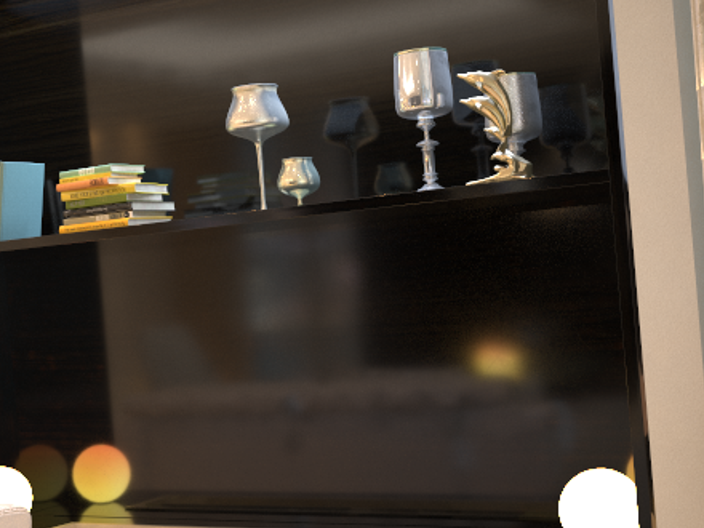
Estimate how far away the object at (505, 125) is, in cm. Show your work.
Endpoints: (500, 69), (500, 181)
Physical span ~ 28.3 cm
Span in the image = 181 - 69 = 112 px
Focal length ~ 1420 px
Depth = focal length * physical span / span in the image = 1420 * 28.3 / 112 = 358.8 cm
